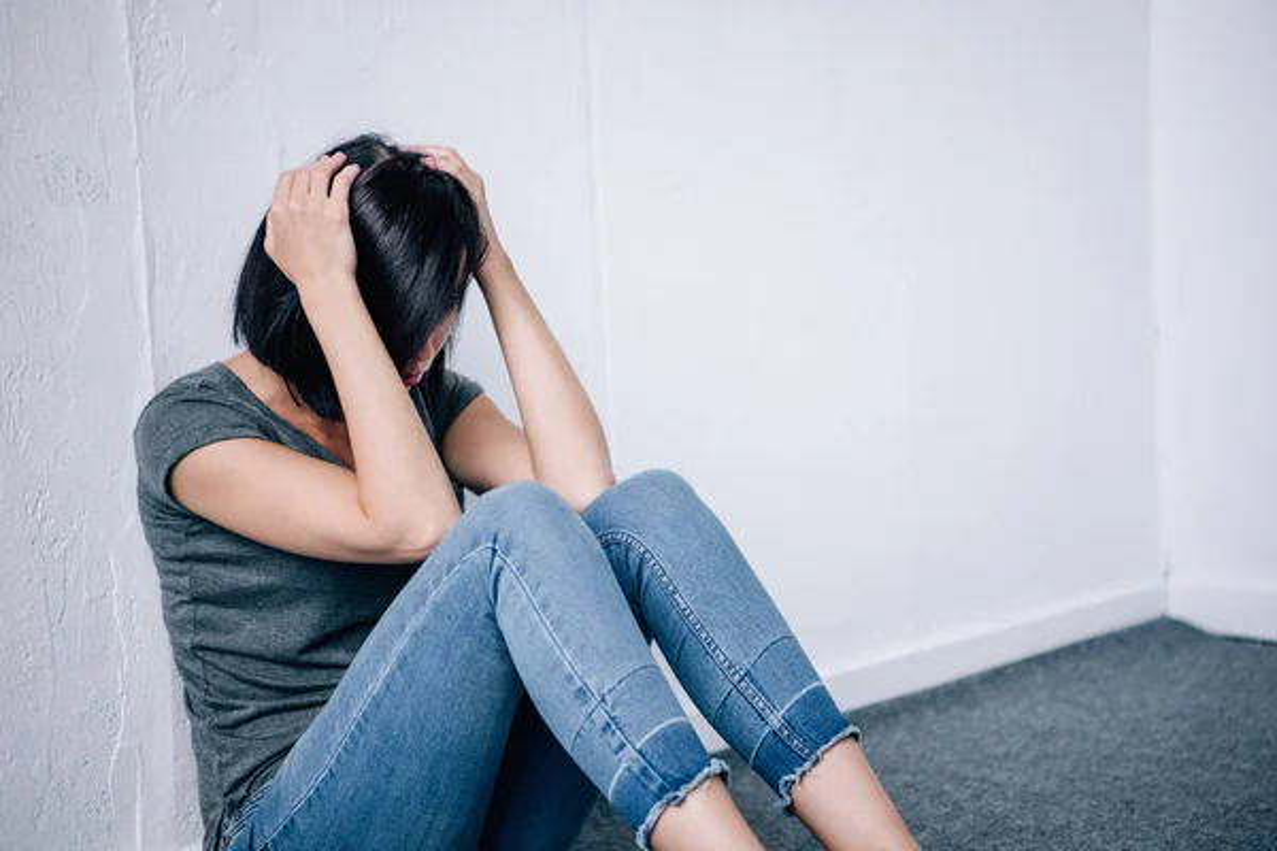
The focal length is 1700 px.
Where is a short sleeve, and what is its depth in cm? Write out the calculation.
Position in the image: (181, 435)
Edge pixels: (139, 473), (226, 401)
Apparent size = √((226 - 139)² + (473 - 401)²) = 113 px
Actual size ≈ 10.0 cm
Distance = focal length · actual size / apparent size = 1700 · 10.0 / 113 = 150.4 cm
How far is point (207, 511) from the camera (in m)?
1.50
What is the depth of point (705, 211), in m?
2.22
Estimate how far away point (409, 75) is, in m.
1.93
